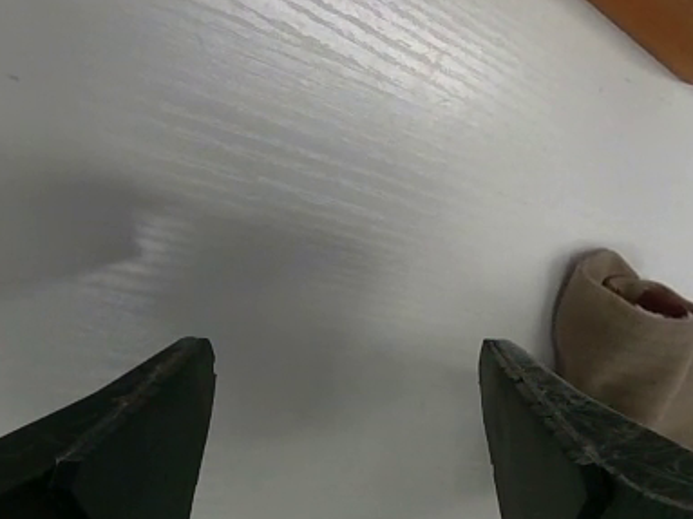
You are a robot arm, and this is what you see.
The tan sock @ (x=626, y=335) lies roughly 5 inches from the fingertips.
